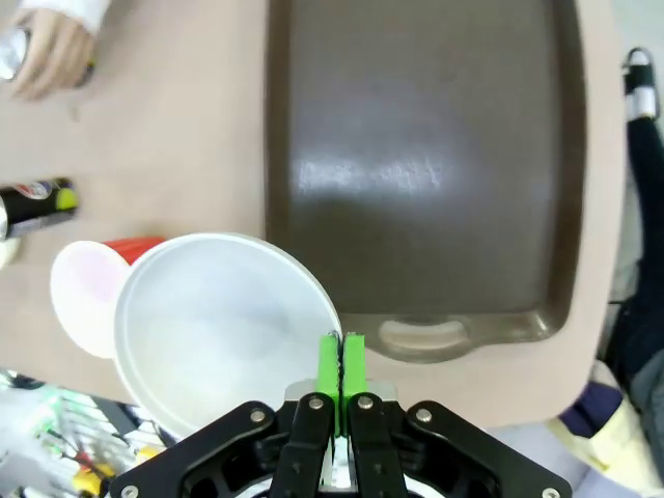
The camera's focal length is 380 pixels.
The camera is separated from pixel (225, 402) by 18.7 centimetres.
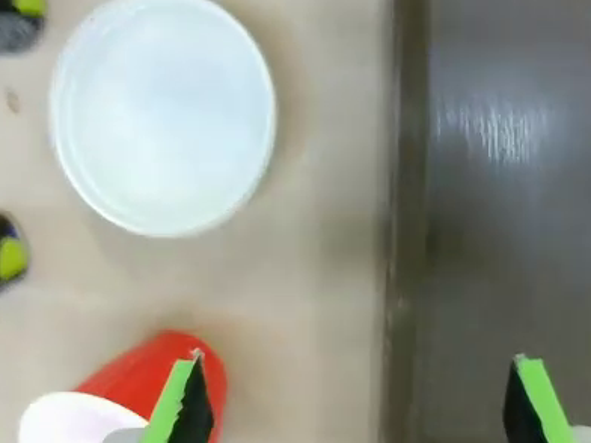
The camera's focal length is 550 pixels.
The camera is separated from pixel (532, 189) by 26.5 centimetres.
